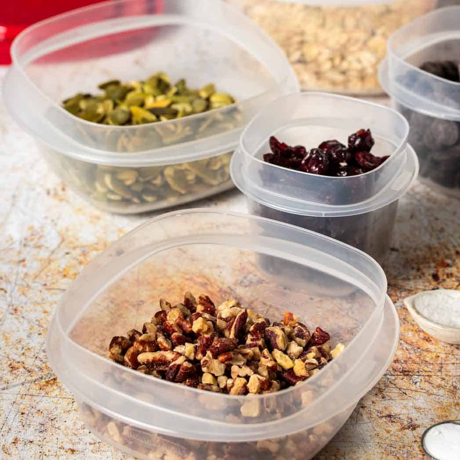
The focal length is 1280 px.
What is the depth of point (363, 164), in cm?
57.4
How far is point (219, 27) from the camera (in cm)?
69.3
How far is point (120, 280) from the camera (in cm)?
56.6
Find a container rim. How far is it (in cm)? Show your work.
Pixel: (267, 244)
Endpoints: (47, 346), (388, 302)
Span in pixels = √((388 − 47)² + (346 − 302)²) = 344 px
True span ≈ 14.4 cm
Distance from the camera = focal length × true span / span in pixels = 1280 × 14.4 / 344 = 53.6 cm
